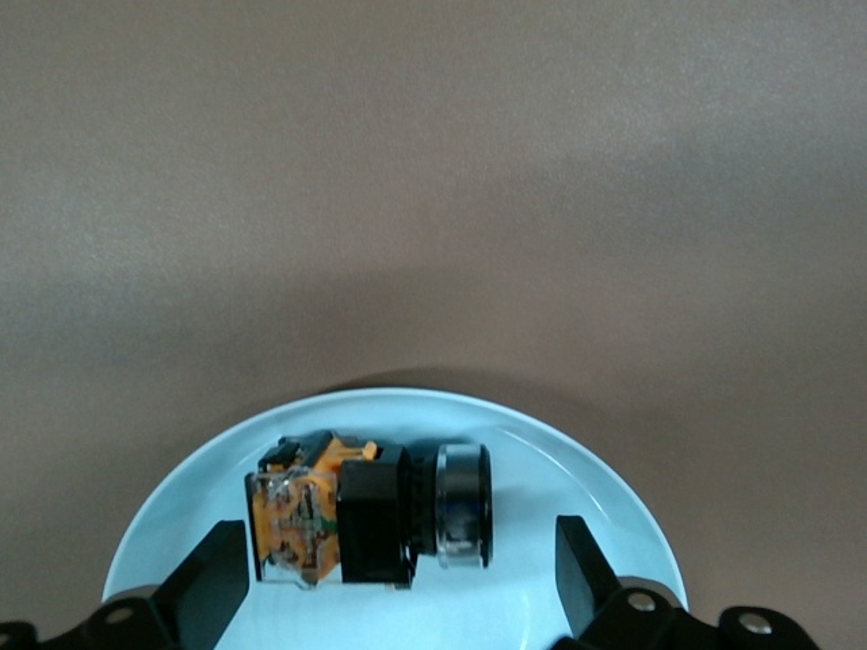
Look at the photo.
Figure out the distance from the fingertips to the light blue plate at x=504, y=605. around 50 millimeters
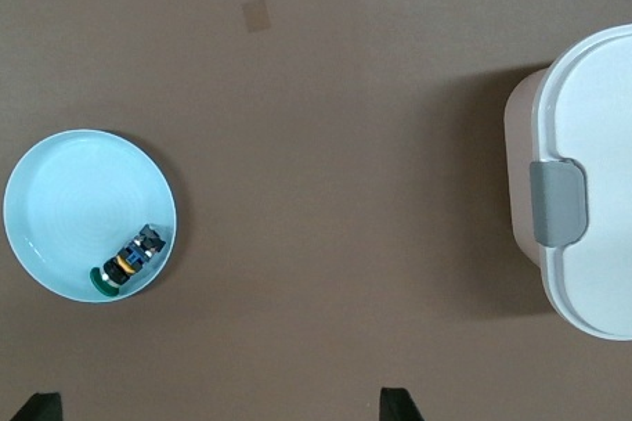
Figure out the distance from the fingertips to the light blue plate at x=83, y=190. around 449 millimeters
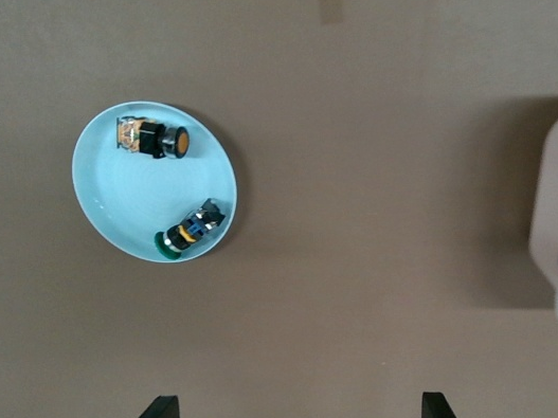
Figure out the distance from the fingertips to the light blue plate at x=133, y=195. around 407 millimeters
